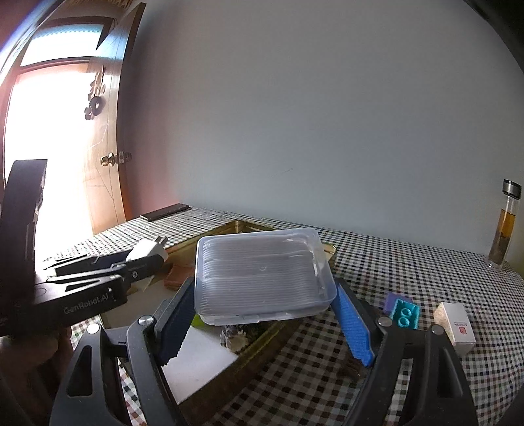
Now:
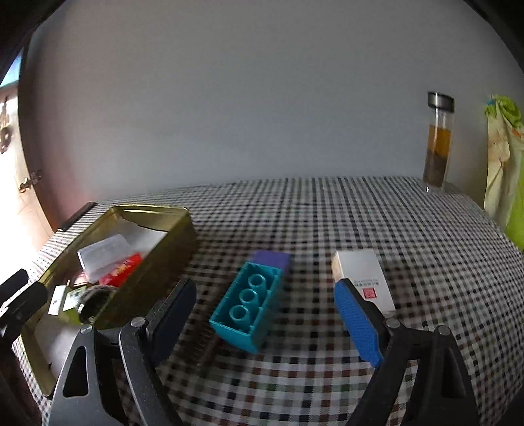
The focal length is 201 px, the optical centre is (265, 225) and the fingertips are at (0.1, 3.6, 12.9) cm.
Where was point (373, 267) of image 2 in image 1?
[464, 314]
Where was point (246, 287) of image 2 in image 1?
[401, 316]
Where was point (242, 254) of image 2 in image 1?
[370, 295]
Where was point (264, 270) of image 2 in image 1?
[409, 306]
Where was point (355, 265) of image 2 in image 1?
[454, 312]
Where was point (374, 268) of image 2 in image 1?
[464, 315]
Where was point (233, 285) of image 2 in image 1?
[392, 313]
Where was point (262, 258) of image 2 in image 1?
[401, 298]
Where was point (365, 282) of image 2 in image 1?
[460, 323]
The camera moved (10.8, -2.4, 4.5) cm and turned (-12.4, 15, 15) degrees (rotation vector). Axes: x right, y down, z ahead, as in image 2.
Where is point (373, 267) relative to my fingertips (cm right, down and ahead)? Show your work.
Match in image 1: (464, 314)
Lens distortion: too large to triangulate
Depth by eye ≈ 14.8 cm
Right of the camera ≈ 9.1 cm
Down from the camera ≈ 3.5 cm
From the fingertips = (right, down, depth) - fingertips = (9.1, 3.5, 14.8) - (0.1, 3.6, 12.9) = (9.0, -0.1, 1.9) cm
Would the fingertips close on that exact spot? no
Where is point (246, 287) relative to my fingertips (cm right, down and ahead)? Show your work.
Match in image 1: (401, 316)
Lens distortion: too large to triangulate
Depth by eye ≈ 14.3 cm
Right of the camera ≈ -1.4 cm
Down from the camera ≈ 4.6 cm
From the fingertips = (right, down, depth) - fingertips = (-1.4, 4.6, 14.3) - (0.1, 3.6, 12.9) = (-1.5, 1.0, 1.4) cm
Would the fingertips close on that exact spot? maybe
